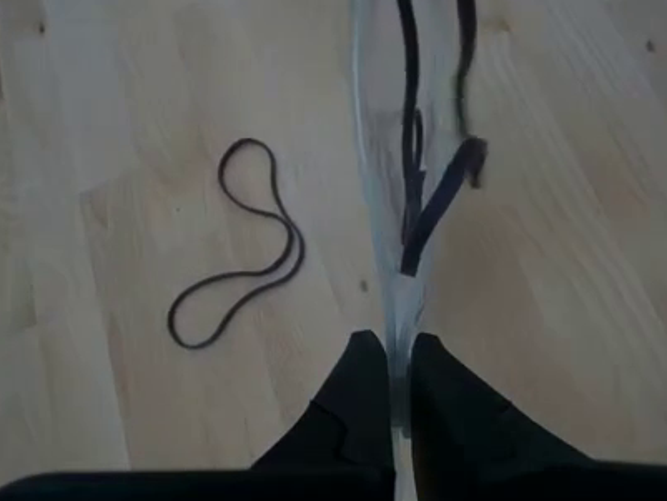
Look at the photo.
How far would I have to move to get from the surface at (240, 277) to the surface at (340, 64) in a straight line?
A: 25 centimeters
B: 49 centimeters
C: 13 centimeters
D: 6 centimeters

C

Which one is farther, camera-wise: the surface at (163, 94) or the surface at (240, 277)?
A: the surface at (240, 277)
B: the surface at (163, 94)

B

How much further away from here is the surface at (210, 253) than the surface at (652, 383)?
A: 7 centimeters
B: 4 centimeters
C: 2 centimeters

A

